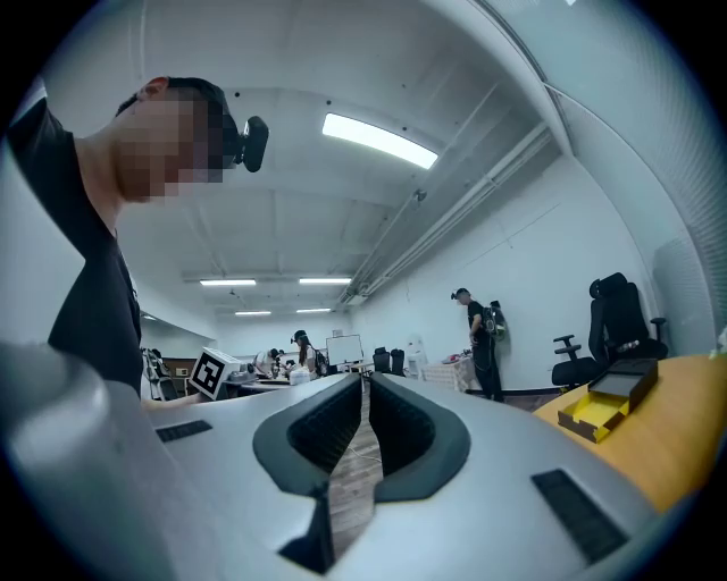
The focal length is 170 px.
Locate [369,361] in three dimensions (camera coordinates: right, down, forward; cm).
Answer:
(16.5, 241.0, 545.0)

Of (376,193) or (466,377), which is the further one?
(376,193)

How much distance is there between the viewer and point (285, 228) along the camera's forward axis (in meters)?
3.261

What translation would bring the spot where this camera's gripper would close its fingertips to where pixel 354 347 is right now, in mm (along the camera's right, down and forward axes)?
(-310, 1857, 5285)

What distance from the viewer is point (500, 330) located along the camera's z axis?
1804mm

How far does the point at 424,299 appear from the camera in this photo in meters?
3.508

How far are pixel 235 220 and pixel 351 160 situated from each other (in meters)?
2.419

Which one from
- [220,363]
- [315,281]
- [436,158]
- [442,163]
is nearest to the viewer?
[220,363]

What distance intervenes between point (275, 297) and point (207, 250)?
2.991 m

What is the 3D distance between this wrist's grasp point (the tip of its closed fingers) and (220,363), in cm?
25.2

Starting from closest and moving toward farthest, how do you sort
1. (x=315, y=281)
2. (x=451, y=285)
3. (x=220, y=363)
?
(x=220, y=363)
(x=451, y=285)
(x=315, y=281)

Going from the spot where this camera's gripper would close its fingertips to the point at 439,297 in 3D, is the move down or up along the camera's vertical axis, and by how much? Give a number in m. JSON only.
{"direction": "down", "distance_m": 0.118}

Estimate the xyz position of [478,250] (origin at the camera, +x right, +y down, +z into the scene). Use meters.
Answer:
(1.771, -0.604, 2.355)

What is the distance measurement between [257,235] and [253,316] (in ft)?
11.337

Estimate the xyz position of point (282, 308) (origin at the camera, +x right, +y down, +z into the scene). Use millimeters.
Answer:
(-2873, 668, 5636)

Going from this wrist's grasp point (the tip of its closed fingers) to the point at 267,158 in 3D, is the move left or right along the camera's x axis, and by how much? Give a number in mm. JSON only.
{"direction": "left", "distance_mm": 1358}

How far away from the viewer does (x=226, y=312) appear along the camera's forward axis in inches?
202.34

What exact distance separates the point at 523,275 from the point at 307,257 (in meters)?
4.373

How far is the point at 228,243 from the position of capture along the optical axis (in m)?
3.175

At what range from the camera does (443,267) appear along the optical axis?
3.033 meters

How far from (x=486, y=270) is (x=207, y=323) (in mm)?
7803

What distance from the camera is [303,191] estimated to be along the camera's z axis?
2.550m

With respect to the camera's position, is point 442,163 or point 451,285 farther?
point 451,285

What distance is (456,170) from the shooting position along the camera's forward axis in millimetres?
2281

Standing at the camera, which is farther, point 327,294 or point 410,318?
point 327,294

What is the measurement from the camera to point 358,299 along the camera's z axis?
565.9cm

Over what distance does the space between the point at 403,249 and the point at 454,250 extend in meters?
1.217
